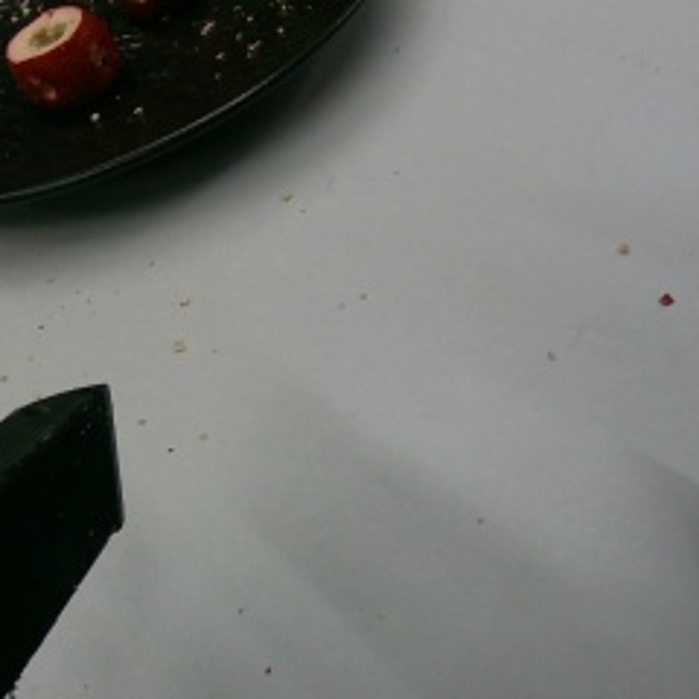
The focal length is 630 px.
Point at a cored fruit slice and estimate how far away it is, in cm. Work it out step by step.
Location: (62, 50)
Edges: (15, 81), (108, 34)
Span in the image = sqrt((108 - 15)**2 + (81 - 34)**2) = 104 px
Real span ~ 3.1 cm
Depth = focal length * real span / span in the image = 630 * 3.1 / 104 = 18.8 cm
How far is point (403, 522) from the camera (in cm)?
11.6
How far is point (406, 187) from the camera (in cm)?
16.1
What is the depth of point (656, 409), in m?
0.117
